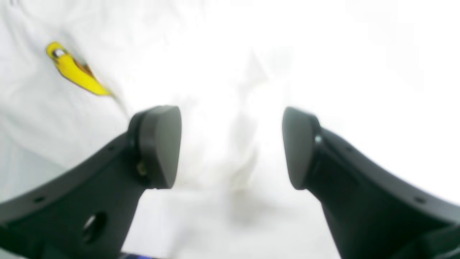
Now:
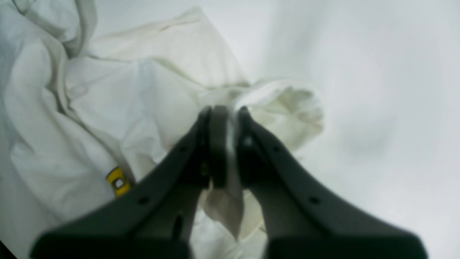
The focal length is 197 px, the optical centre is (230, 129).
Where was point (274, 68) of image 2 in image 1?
out of view
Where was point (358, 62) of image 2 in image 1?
out of view
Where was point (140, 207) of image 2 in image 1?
on the gripper
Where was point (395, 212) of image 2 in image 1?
[346, 44]
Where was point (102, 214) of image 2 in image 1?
on the gripper
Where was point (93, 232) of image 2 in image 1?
on the gripper
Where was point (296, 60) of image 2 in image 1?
out of view
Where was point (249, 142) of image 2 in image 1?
on the gripper
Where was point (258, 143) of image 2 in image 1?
on the gripper
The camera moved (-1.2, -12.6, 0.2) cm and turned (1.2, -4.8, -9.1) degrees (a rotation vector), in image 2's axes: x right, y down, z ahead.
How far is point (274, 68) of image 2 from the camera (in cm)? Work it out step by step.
Same point in image 1: out of view, so can't triangulate
Estimated depth ≈ 19.5 cm
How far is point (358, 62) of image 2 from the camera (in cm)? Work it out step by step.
Same point in image 1: out of view, so can't triangulate
Estimated depth ≈ 18.0 cm
